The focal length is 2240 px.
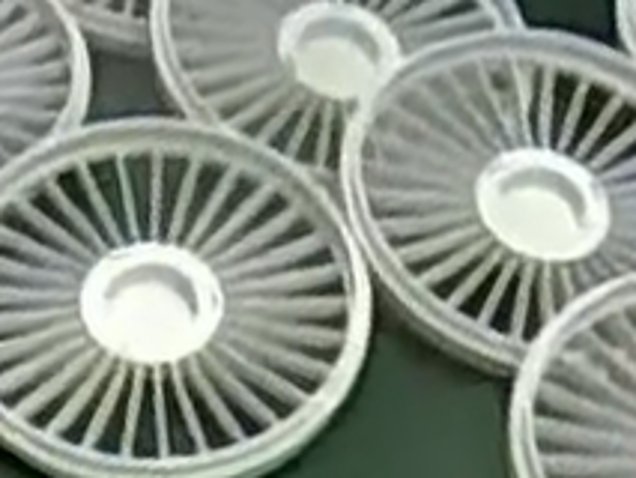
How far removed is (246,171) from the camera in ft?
1.57

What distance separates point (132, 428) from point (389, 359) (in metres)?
0.05

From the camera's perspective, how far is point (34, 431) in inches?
17.12

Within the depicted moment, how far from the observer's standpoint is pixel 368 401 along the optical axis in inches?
17.76

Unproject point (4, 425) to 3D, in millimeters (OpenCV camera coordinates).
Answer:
(-62, 37, 438)

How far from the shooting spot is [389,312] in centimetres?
46.4

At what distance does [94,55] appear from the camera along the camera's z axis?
514mm

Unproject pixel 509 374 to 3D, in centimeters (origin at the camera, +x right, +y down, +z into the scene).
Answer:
(3.7, 2.6, 44.5)

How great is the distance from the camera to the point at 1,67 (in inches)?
19.87

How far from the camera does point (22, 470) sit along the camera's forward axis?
436 millimetres

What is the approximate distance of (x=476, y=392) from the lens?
1.474ft

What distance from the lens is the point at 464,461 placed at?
439 mm

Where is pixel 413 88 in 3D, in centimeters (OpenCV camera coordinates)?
(2.1, -3.3, 49.5)
